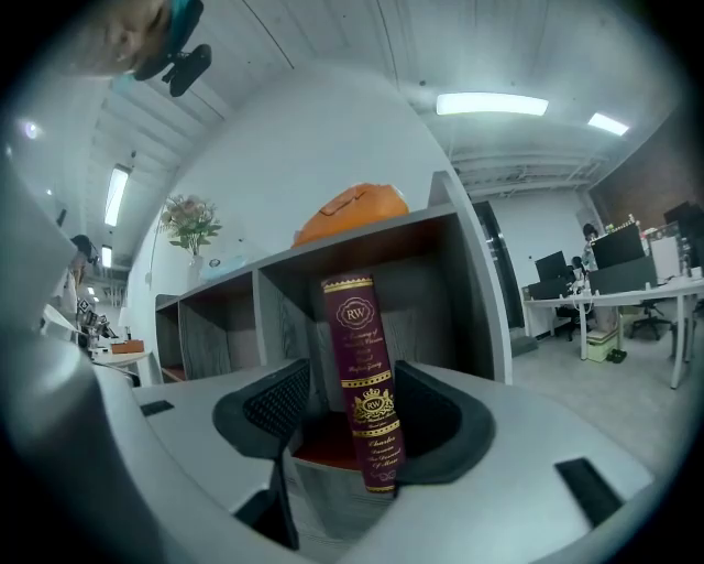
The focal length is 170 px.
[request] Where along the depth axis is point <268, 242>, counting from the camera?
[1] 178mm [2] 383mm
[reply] 2
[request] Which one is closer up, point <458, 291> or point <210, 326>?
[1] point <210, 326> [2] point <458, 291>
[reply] 2
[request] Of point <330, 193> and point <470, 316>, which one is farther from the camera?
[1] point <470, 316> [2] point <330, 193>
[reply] 2
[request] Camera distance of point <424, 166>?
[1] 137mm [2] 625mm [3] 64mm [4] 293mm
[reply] 4
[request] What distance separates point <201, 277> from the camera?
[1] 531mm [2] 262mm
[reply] 2
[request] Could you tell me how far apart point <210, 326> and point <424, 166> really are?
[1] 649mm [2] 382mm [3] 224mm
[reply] 1
